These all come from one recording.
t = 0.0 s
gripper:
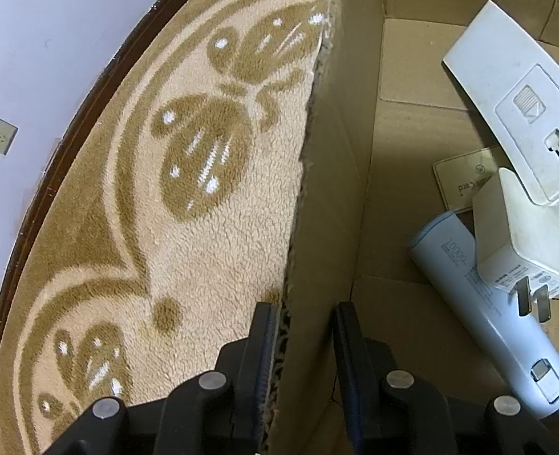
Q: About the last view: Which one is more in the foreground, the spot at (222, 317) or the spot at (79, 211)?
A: The spot at (222, 317)
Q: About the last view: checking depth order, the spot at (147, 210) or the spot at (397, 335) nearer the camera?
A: The spot at (397, 335)
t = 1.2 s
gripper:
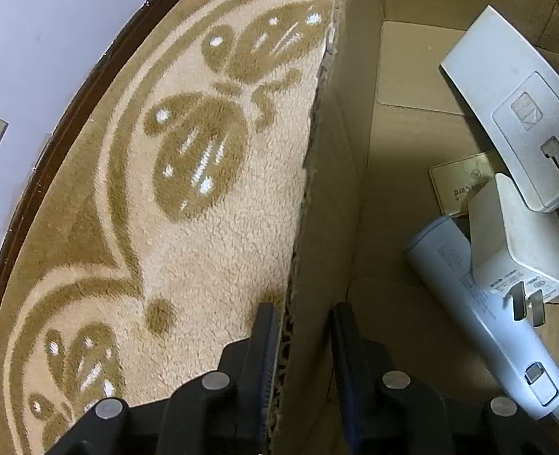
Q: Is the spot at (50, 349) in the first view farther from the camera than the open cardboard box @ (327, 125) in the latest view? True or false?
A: True
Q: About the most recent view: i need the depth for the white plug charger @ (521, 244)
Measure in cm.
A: 11.1 cm
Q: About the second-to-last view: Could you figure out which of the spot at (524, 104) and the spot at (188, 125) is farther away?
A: The spot at (188, 125)
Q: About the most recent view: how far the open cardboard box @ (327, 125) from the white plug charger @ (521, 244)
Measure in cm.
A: 9.1 cm
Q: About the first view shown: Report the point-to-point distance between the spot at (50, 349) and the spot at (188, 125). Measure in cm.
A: 22.9 cm
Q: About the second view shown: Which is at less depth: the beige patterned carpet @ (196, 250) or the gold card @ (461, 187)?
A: The gold card
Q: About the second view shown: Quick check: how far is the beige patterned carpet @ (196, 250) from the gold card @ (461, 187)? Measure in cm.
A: 15.5 cm
